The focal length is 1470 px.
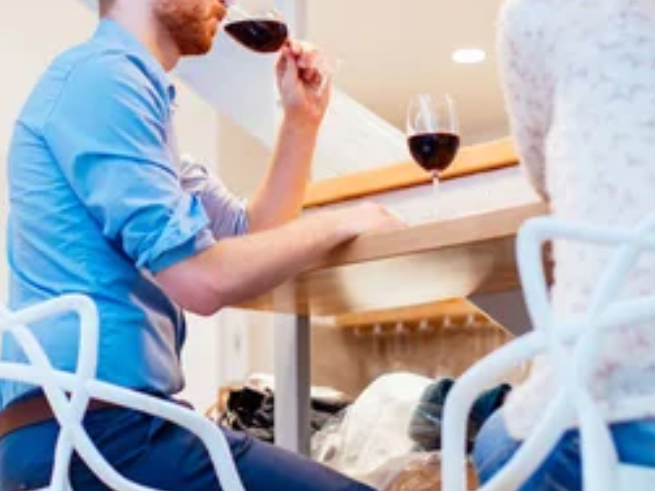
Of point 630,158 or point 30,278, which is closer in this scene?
point 630,158

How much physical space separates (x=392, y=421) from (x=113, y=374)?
3.10ft

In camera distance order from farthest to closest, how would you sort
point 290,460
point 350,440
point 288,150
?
point 350,440 → point 288,150 → point 290,460

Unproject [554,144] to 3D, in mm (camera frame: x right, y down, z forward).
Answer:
(199, -89, 1319)

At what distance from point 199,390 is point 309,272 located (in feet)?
14.9

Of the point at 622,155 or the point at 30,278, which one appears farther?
the point at 30,278

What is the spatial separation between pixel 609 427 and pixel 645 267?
0.42ft

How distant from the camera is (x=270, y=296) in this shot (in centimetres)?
201

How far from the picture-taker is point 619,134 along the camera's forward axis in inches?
49.3

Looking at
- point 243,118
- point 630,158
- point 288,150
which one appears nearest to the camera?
point 630,158

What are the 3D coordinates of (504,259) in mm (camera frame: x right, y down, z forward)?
(201, 16, 1708)

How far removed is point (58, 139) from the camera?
1.59 metres

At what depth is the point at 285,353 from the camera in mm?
2357

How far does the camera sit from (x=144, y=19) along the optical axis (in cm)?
178

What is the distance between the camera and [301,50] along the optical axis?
1.97m

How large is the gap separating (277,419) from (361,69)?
366 centimetres

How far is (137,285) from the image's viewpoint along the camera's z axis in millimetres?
1599

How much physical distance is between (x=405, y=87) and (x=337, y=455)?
378 centimetres

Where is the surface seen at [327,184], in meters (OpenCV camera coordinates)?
(0.00, -0.10, 2.32)

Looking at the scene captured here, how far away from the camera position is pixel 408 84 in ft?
20.1

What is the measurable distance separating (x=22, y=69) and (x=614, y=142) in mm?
4387

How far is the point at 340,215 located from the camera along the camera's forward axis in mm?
1658

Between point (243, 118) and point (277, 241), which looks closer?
point (277, 241)
